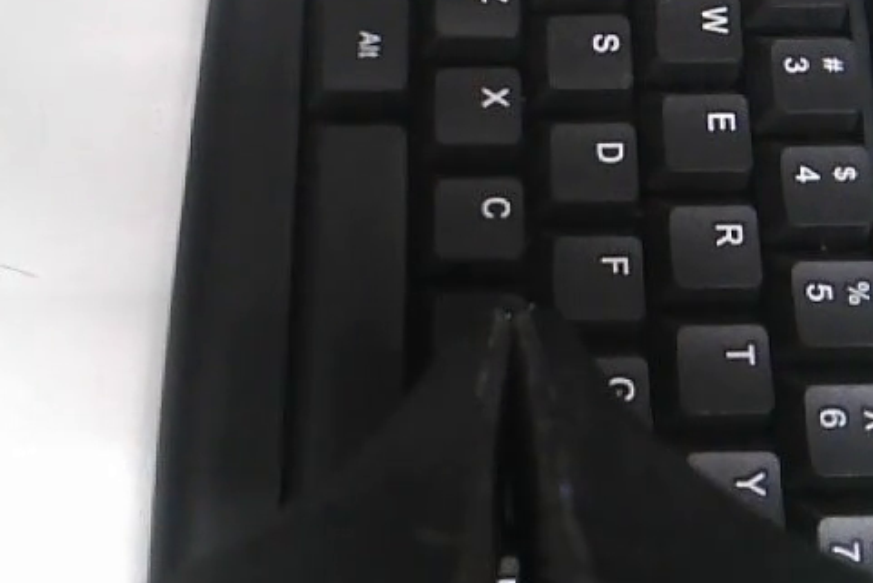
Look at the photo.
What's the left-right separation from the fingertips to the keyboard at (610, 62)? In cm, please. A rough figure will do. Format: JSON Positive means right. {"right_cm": 2}
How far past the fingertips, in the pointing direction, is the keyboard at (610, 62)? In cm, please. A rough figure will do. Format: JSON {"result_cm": 5}
